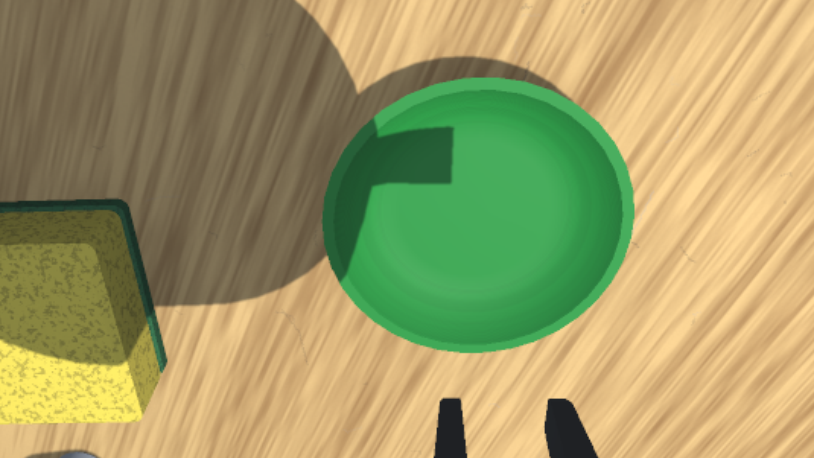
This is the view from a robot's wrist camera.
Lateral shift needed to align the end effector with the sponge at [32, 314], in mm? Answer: Left 113mm
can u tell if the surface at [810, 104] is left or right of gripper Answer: Right
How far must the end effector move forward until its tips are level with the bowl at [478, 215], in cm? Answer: Approx. 9cm
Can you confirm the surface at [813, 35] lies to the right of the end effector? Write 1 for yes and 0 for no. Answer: 1
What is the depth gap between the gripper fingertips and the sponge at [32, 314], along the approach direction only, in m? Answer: Approx. 0.07m
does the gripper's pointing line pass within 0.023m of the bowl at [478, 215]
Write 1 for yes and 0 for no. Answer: 1
